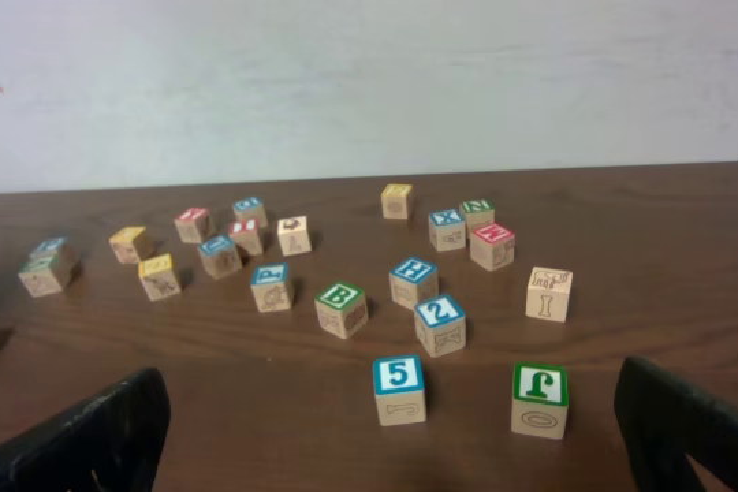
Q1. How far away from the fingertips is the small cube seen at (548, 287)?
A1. Roughly 267 mm.

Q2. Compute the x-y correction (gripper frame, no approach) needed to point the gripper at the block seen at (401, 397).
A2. Right by 10 mm and down by 124 mm.

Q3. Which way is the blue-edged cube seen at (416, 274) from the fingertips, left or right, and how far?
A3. Right by 26 mm.

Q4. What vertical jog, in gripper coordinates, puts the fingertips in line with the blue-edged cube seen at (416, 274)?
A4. Down by 102 mm.

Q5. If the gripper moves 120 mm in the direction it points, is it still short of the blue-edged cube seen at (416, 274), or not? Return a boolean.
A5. True

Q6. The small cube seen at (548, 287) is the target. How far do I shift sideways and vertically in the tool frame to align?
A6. Right by 123 mm and down by 97 mm.

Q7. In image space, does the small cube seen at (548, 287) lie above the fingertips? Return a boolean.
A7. True.

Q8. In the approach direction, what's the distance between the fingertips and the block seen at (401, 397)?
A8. Roughly 132 mm.

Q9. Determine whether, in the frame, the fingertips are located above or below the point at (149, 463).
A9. Above.

